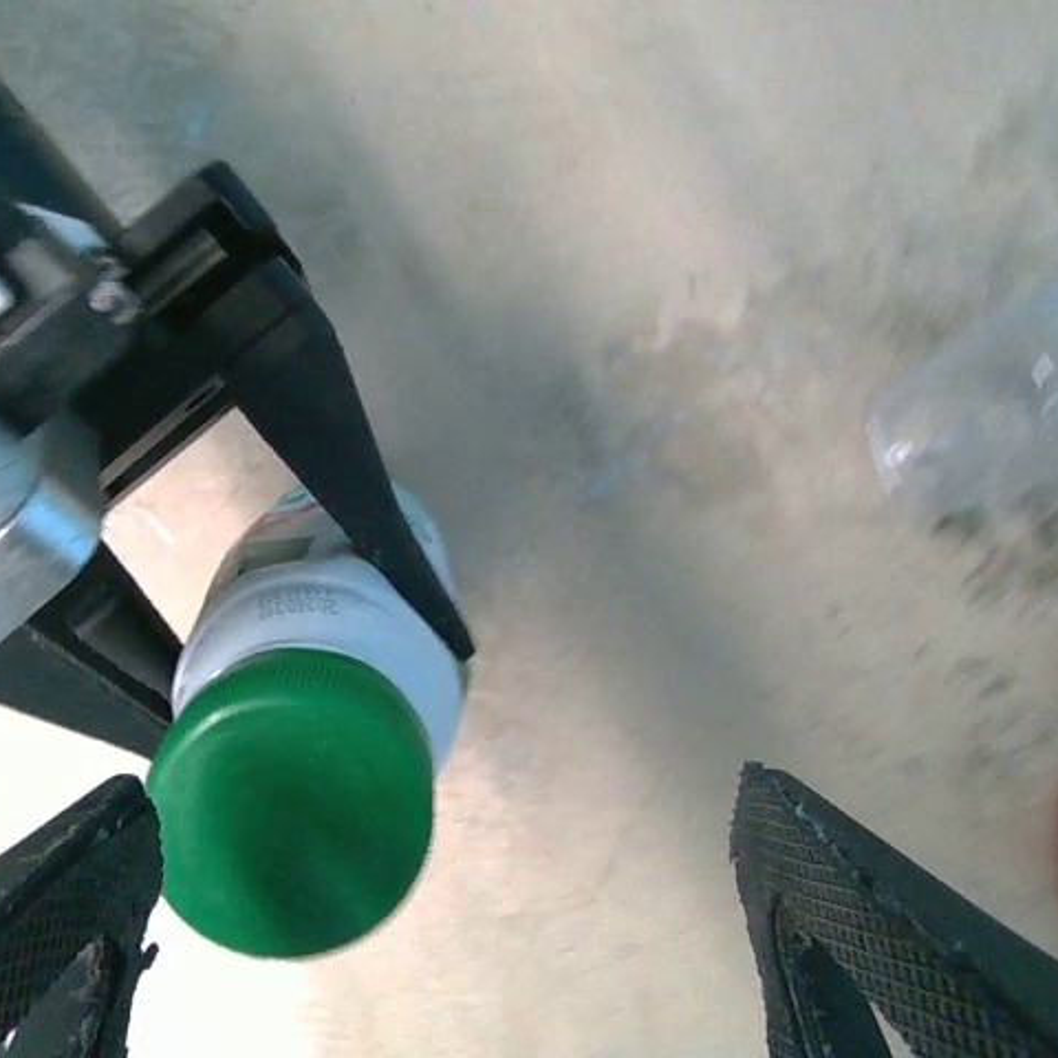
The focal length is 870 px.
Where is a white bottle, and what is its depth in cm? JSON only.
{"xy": [316, 693], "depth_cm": 11.4}
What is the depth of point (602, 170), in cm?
36.2
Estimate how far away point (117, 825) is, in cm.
8.5
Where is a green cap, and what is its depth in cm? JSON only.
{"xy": [292, 776], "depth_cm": 11.2}
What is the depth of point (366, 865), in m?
0.114
